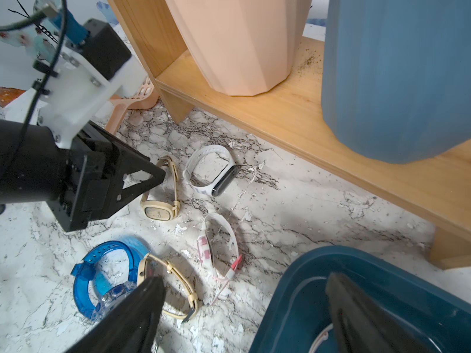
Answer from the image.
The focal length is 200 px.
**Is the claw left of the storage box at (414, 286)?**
Yes

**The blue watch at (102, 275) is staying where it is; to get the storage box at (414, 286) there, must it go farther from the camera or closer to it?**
Farther

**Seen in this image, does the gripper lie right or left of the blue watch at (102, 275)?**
Right

